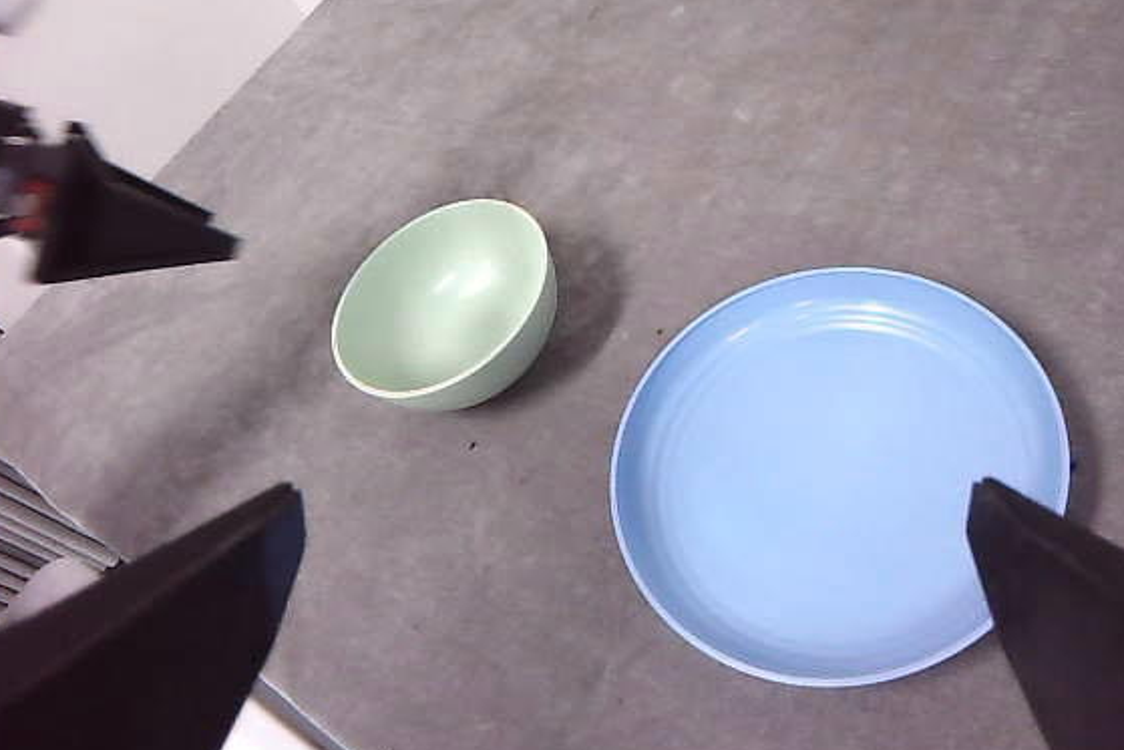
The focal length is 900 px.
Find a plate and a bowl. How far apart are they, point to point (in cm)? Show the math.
Plate: pixel (841, 469), depth ≈ 41.6 cm
Bowl: pixel (443, 306), depth ≈ 57.8 cm
Difference in the image plane ≈ 22.9 cm
Depth difference = 57.8 - 41.6 = 16.2 cm
Total distance = √(difference in the image plane² + depth difference²) = √(22.9² + 16.2²) = 28.1 cm
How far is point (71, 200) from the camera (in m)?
0.398
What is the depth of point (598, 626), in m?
0.418
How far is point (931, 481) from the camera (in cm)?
39.9
